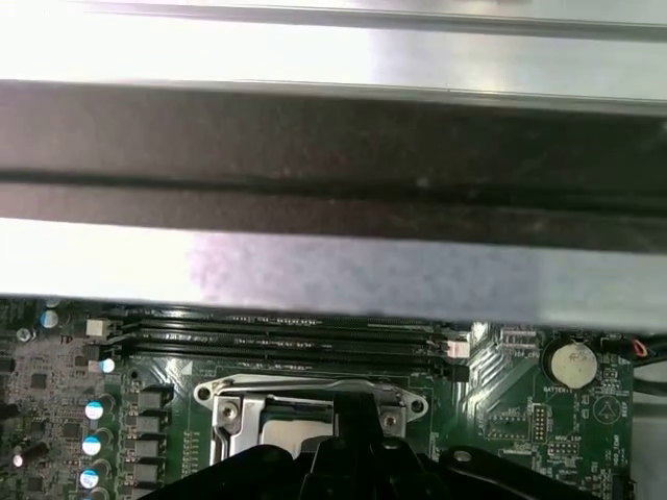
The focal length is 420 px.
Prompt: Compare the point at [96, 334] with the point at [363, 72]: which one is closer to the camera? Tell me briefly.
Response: The point at [96, 334], it seems.

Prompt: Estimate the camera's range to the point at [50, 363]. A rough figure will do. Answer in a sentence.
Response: Its depth is about 183mm.

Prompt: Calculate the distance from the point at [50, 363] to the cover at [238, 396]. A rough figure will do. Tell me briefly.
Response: Best guess: 86mm.

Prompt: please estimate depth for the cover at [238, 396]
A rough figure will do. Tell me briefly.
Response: Maybe 178mm.

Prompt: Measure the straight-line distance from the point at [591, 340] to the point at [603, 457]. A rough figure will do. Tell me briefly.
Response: About 52mm.

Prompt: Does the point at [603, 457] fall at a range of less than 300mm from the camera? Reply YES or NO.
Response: YES.

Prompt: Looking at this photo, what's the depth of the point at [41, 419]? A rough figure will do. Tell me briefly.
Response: 182mm, roughly.

